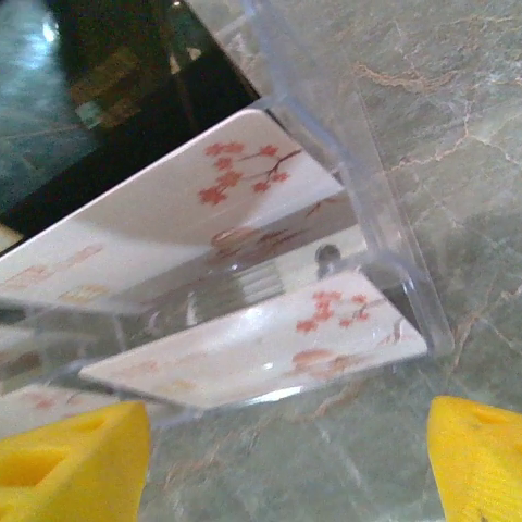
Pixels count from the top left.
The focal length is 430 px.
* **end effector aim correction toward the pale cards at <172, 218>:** Left 2.3 cm, up 4.2 cm
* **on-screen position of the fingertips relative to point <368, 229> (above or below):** Below
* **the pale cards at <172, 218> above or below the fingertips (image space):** Above
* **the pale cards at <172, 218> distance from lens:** 8.7 cm
